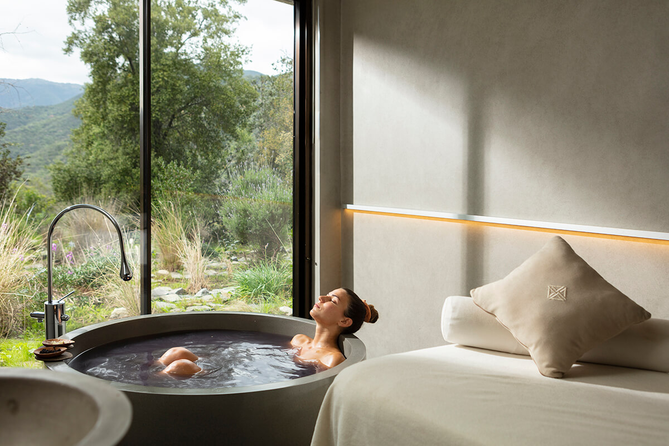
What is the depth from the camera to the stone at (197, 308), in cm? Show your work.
Edges: (186, 309), (212, 308)
Physical span across the view ≈ 16.3 cm
Span in pixels = sqrt((212 - 186)^2 + (309 - 308)^2) = 26 px
Focal length ≈ 530 px
Distance from the camera = focal length * physical span / span in pixels = 530 * 16.3 / 26 = 332.3 cm
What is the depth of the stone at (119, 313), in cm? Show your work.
Edges: (109, 316), (128, 313)
Physical span across the view ≈ 10.9 cm
Span in pixels = sqrt((128 - 109)^2 + (316 - 313)^2) = 19 px
Distance from the camera = focal length * physical span / span in pixels = 530 * 10.9 / 19 = 304.1 cm
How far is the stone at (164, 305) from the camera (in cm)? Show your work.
Edges: (155, 304), (177, 307)
Physical span across the view ≈ 13.4 cm
Span in pixels = sqrt((177 - 155)^2 + (307 - 304)^2) = 22 px
Distance from the camera = focal length * physical span / span in pixels = 530 * 13.4 / 22 = 322.8 cm
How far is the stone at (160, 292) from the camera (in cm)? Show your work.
Edges: (151, 296), (171, 288)
Physical span across the view ≈ 12.8 cm
Span in pixels = sqrt((171 - 151)^2 + (296 - 288)^2) = 22 px
Distance from the camera = focal length * physical span / span in pixels = 530 * 12.8 / 22 = 308.4 cm
